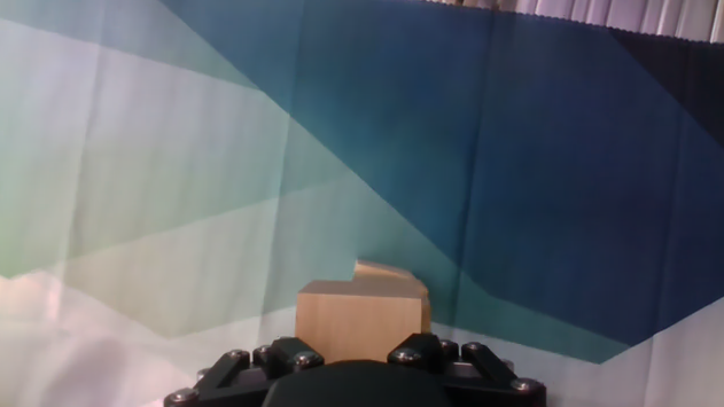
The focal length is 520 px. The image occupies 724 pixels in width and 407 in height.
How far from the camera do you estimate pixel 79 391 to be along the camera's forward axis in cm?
55.7

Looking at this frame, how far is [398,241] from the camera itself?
1.855 feet

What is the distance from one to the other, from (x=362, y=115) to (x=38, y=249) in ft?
1.24

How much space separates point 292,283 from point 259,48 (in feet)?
0.85

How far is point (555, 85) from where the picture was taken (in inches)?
22.46

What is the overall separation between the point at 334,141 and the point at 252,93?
0.339 ft

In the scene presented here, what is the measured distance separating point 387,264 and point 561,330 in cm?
20.2

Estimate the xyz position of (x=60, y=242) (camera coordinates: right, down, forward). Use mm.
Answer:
(-324, 42, 562)

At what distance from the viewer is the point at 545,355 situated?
0.56 metres

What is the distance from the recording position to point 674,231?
568mm

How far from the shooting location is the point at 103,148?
22.24 inches

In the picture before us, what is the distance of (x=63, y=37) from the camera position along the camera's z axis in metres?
0.57

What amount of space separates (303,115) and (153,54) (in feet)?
0.58

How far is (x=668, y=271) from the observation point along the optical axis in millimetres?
567

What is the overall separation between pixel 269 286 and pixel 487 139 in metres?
0.29

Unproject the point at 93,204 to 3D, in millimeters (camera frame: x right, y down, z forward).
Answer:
(-289, 1, 563)

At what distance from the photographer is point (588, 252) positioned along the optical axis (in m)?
0.57

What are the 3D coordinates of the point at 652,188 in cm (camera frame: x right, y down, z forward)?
(31.8, -1.6, 56.9)
